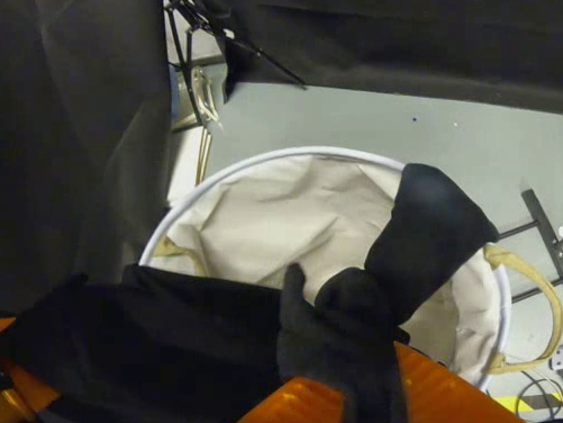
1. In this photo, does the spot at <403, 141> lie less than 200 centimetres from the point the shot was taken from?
yes
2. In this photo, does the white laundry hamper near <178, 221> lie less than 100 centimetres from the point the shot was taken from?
yes
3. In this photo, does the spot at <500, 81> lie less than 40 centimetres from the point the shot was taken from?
no
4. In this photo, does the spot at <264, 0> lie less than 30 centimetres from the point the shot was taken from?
no
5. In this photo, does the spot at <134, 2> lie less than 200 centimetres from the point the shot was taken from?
yes
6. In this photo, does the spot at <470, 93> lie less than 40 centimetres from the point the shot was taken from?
no
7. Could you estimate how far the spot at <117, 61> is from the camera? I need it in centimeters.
Depth: 79.2 centimetres.
